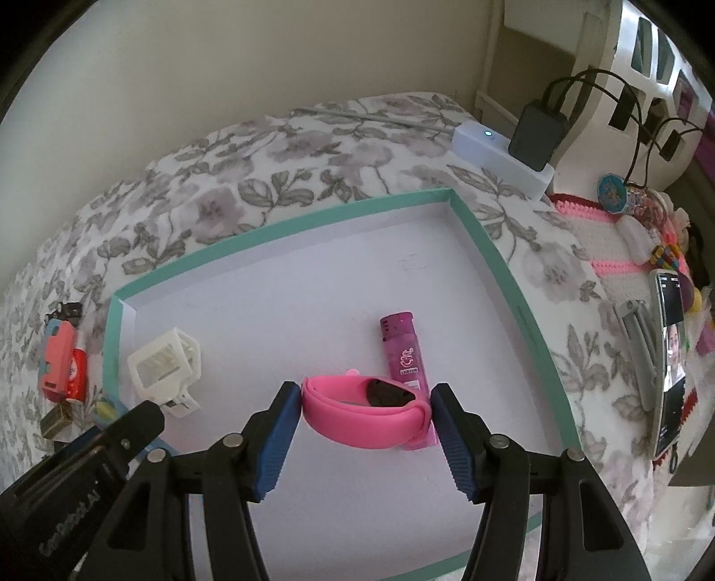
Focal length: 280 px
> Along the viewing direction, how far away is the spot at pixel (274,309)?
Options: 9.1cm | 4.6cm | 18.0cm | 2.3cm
18.0cm
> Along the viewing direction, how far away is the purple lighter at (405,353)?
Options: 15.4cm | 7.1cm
15.4cm
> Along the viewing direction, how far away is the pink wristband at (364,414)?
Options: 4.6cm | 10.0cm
10.0cm
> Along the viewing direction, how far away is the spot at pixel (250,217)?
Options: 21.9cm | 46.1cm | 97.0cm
21.9cm
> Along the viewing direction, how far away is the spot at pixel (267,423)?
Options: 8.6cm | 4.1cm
8.6cm
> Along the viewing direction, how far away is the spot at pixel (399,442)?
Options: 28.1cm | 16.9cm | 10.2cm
10.2cm
